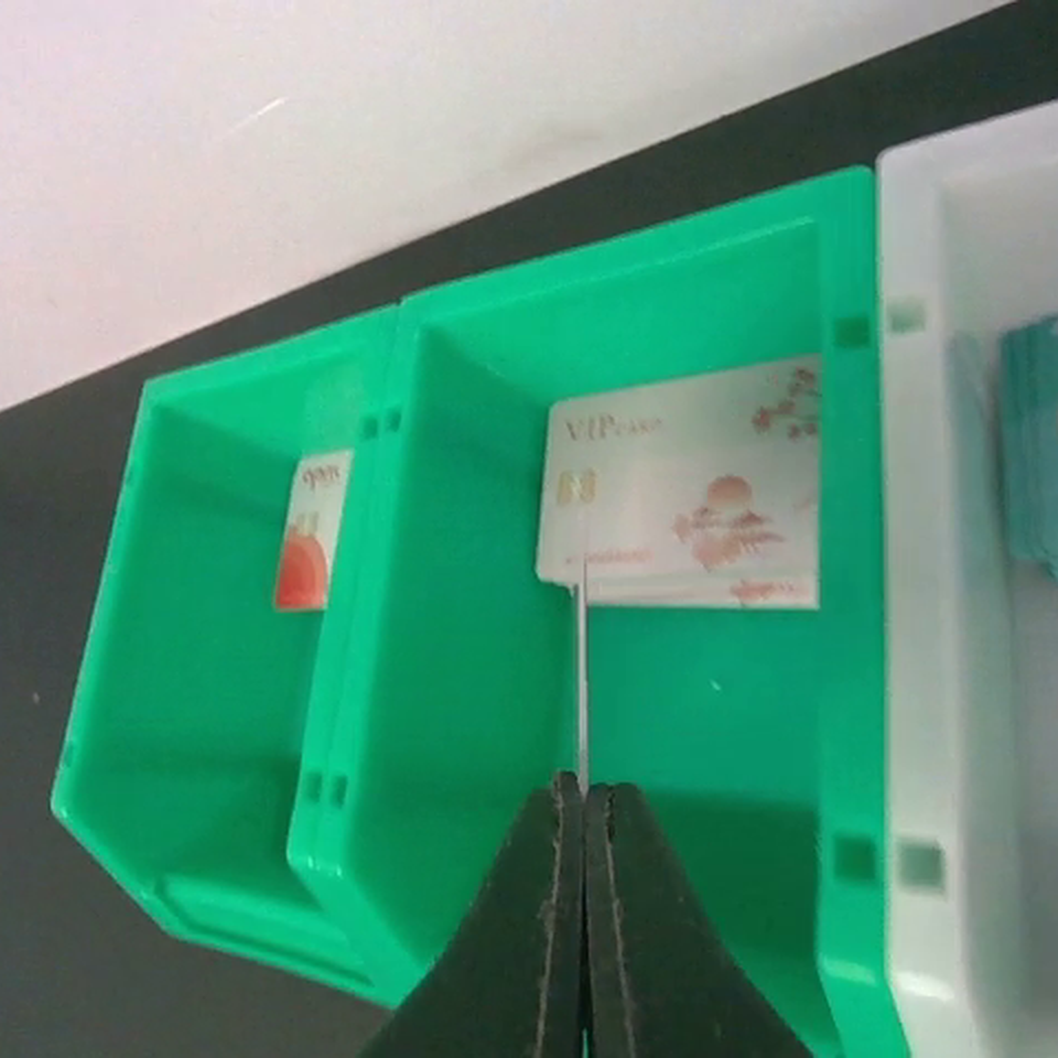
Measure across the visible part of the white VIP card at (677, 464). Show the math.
Physical size ≈ 6.1 cm
Endpoints: (671, 381), (689, 607)
Apparent size = √((689 - 671)² + (607 - 381)²) = 227 px
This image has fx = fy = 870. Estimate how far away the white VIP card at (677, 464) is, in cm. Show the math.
Distance from the camera = focal length · physical size / apparent size = 870 · 6.1 / 227 = 23.4 cm
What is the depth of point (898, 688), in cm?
12.9
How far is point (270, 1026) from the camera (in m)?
0.29
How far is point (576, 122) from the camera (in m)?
0.30
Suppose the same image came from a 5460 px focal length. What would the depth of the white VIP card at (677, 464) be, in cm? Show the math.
Distance from the camera = focal length · physical size / apparent size = 5460 · 6.1 / 227 = 146.7 cm
